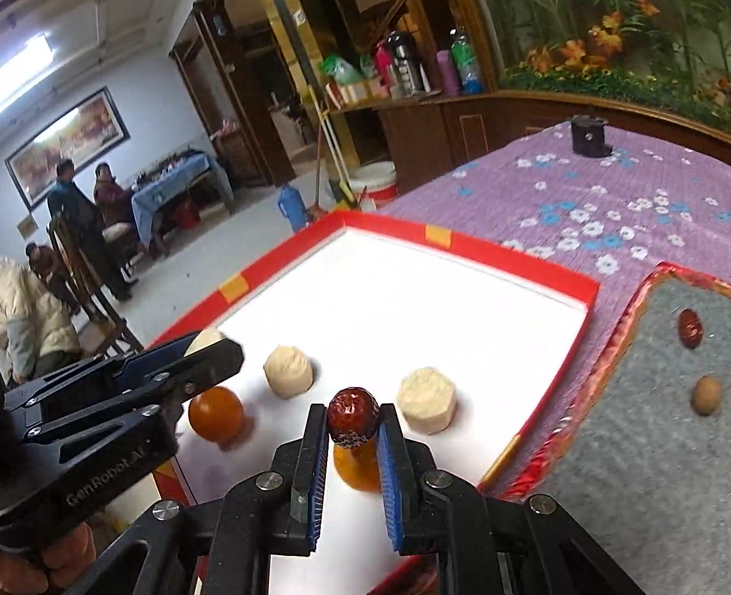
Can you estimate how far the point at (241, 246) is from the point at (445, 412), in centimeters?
261.6
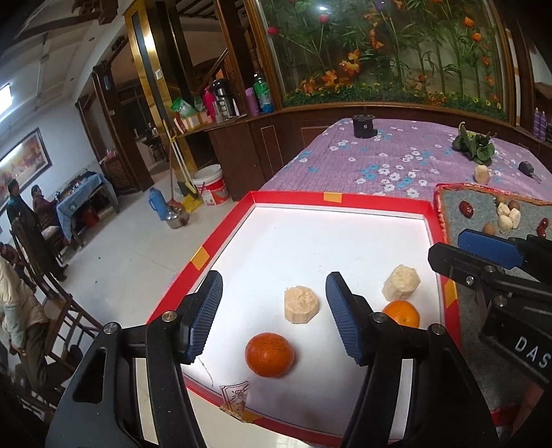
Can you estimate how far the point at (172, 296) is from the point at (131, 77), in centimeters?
511.2
